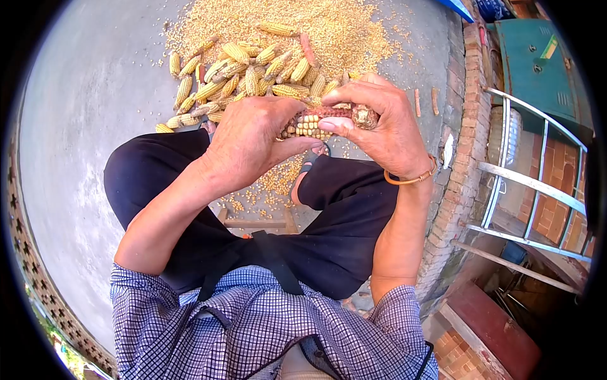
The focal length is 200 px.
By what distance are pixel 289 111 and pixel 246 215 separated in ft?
2.070

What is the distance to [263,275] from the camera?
32.0 centimetres

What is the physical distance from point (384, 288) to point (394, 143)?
0.836 feet

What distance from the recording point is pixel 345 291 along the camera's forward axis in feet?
1.209

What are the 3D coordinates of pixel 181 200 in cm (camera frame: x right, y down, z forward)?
(-12.4, 1.3, 16.9)

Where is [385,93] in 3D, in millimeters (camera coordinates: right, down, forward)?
(77, -89, 156)

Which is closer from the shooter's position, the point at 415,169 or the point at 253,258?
the point at 415,169

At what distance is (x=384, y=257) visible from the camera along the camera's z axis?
28.5 cm

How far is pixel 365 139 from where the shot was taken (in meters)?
0.186

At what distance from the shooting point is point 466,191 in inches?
32.89

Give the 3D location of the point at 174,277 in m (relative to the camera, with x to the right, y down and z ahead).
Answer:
(-0.262, 0.182, 0.300)

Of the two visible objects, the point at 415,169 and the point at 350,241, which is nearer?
the point at 415,169

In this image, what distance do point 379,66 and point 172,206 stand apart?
2.762ft

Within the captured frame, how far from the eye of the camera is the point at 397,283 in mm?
276

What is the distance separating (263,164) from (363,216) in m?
0.222

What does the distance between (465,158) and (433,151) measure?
0.754ft

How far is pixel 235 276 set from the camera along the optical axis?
30.8cm

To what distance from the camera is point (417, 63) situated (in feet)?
2.212

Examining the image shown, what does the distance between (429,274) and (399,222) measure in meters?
1.156

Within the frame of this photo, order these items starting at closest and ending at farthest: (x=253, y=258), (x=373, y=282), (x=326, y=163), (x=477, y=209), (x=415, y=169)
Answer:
(x=415, y=169), (x=373, y=282), (x=253, y=258), (x=326, y=163), (x=477, y=209)

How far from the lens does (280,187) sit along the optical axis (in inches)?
28.97

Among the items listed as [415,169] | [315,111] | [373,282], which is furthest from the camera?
[373,282]

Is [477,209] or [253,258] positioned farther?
[477,209]
